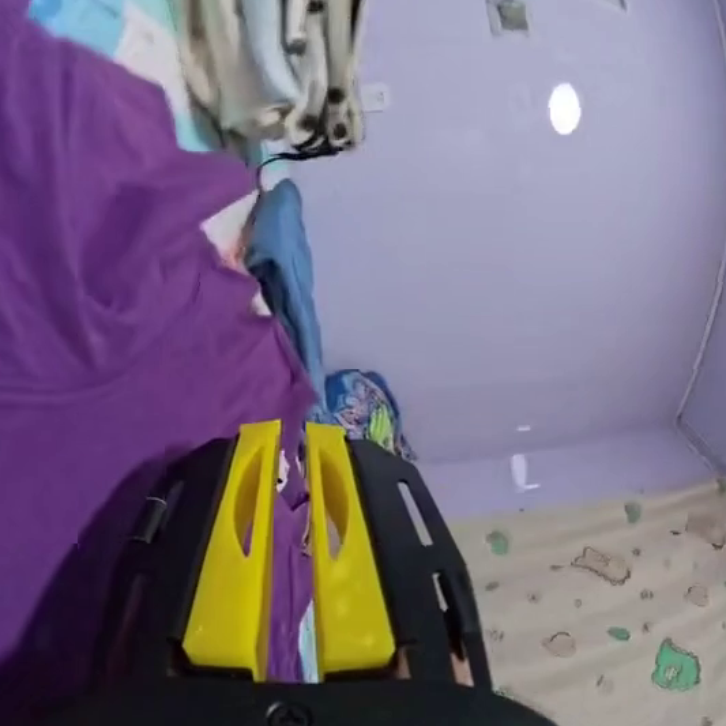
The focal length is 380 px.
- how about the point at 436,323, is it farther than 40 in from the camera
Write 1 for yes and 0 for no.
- 1
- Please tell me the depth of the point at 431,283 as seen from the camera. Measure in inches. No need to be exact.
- approx. 62 in
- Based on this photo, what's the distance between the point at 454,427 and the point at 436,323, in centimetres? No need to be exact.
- approx. 61 cm
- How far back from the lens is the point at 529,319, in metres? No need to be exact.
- approx. 1.72 m
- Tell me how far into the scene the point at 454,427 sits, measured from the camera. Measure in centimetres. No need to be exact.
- approx. 199 cm
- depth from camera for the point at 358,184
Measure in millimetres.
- approx. 1343 mm
